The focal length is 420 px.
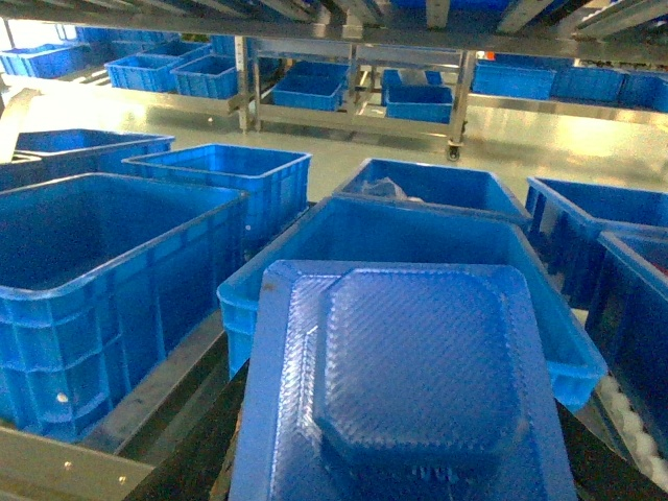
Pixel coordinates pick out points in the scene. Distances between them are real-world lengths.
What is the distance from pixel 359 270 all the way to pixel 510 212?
818 millimetres

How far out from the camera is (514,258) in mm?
616

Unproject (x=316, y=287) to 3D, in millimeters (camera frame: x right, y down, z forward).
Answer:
(-4, 4, 68)

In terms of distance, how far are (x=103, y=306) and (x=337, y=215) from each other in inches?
17.09

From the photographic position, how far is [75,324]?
378mm

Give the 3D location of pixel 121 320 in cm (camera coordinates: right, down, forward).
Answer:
(-22.9, 6.3, 43.3)

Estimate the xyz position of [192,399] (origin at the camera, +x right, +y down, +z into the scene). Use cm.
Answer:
(-17.6, 16.2, 48.9)

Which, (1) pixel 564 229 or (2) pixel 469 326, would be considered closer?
(2) pixel 469 326

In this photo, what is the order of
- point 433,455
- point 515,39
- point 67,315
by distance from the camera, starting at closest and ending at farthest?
point 433,455, point 67,315, point 515,39

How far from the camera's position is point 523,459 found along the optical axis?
57mm

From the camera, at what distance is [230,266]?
0.695 meters

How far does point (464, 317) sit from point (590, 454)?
2.8 centimetres

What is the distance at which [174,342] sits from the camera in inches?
21.45

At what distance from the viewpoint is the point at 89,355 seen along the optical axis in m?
0.399

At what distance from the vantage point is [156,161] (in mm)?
1001

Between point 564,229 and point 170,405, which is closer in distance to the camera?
point 170,405

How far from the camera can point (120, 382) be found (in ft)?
1.470

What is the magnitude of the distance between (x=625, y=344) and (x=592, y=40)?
0.688m

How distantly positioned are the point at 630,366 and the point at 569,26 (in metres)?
0.736

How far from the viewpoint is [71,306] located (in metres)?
0.367

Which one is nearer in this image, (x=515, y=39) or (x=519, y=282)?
(x=519, y=282)

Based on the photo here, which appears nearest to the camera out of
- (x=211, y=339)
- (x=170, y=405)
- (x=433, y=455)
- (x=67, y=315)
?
(x=433, y=455)
